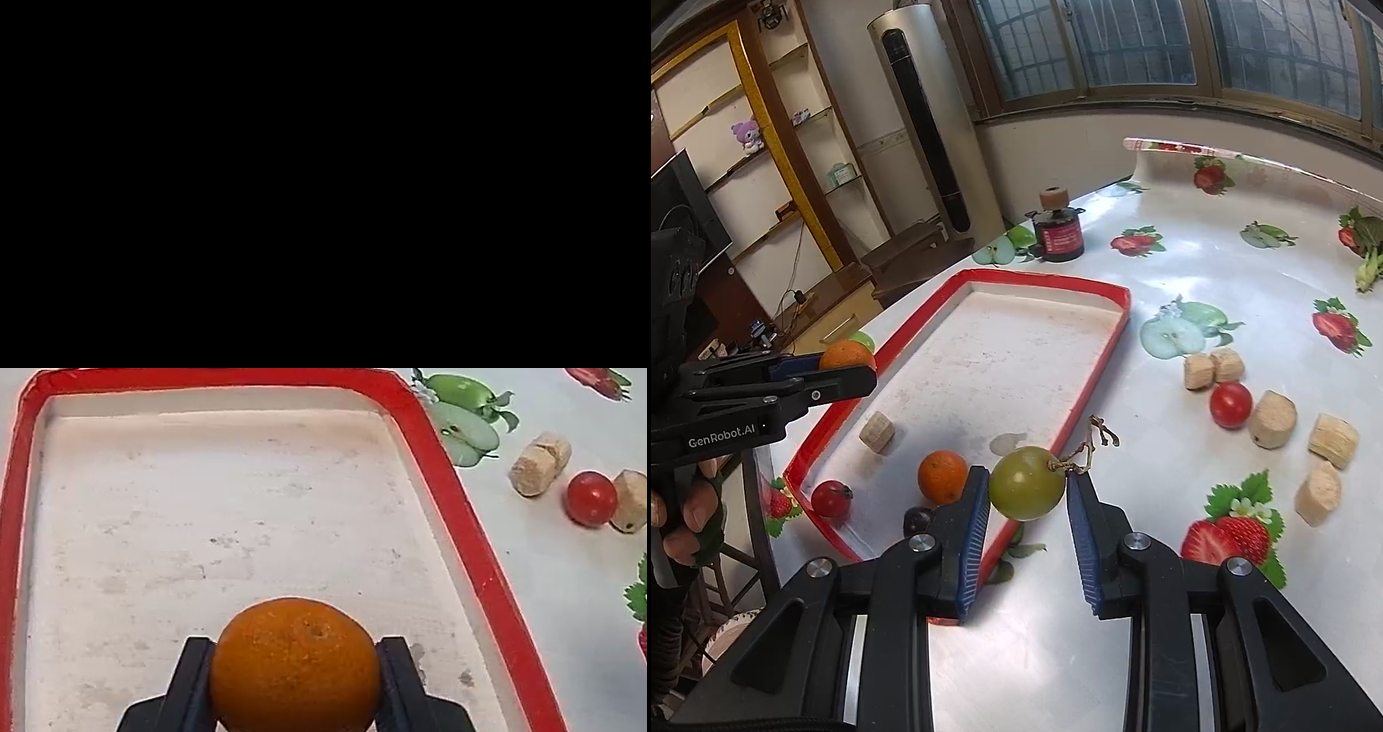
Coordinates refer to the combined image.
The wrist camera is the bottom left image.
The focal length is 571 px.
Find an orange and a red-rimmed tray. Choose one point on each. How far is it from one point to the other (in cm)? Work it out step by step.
Orange: pixel (293, 675), depth ≈ 10.4 cm
Red-rimmed tray: pixel (516, 640), depth ≈ 22.3 cm
Difference in the image plane ≈ 9.7 cm
Depth difference = 22.3 − 10.4 = 11.9 cm
Straight-line distance = √(difference in the image plane² + depth difference²) = √(9.7² + 11.9²) = 15.4 cm
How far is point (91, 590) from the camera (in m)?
0.230
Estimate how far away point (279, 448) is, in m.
0.302
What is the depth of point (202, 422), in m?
0.306
